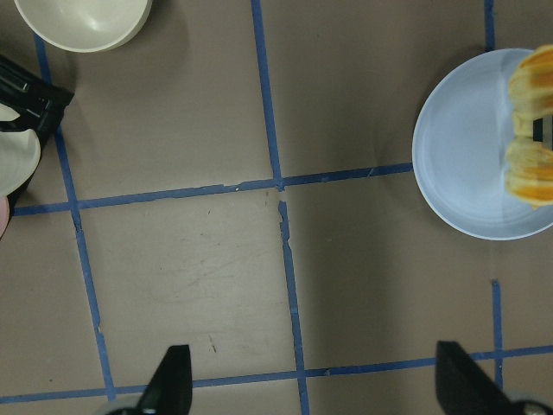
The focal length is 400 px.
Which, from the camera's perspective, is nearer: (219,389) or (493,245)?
(493,245)

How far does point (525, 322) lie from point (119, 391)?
19.90 inches

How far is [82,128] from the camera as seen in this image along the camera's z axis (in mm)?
452

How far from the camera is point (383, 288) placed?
475mm

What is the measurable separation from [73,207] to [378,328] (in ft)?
1.273

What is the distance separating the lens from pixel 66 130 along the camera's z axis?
1.484 ft

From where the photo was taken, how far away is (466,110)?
43.8 cm

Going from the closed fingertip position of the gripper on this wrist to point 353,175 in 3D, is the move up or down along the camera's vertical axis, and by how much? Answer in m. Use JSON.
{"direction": "up", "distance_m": 0.095}

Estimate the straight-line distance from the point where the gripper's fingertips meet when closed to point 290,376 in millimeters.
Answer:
368

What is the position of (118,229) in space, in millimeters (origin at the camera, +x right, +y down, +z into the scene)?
(-188, 24, 470)

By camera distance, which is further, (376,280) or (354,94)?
(376,280)

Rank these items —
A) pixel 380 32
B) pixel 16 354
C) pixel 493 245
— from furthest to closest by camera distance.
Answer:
pixel 16 354
pixel 493 245
pixel 380 32

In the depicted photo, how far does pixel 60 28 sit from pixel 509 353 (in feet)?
2.033

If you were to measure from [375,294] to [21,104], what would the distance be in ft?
1.456

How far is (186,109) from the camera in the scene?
447mm

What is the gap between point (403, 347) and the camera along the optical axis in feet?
1.597

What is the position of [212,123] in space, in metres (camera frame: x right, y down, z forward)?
(-0.074, -0.096, 0.448)

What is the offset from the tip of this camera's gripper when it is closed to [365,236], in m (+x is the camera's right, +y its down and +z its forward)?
(0.089, -0.026, 0.306)

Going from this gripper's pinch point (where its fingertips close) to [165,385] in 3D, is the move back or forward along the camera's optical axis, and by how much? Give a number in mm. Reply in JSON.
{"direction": "back", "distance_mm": 43}

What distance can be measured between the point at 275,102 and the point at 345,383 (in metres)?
0.349

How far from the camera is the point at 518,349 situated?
484 millimetres

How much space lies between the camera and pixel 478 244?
1.526 feet

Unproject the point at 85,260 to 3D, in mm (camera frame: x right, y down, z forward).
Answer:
(-230, 61, 477)

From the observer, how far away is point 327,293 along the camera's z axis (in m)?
0.478

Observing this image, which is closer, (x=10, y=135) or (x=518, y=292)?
(x=10, y=135)

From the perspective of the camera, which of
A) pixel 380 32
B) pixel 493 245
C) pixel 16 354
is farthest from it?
pixel 16 354

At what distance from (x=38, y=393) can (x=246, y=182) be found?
0.381 m
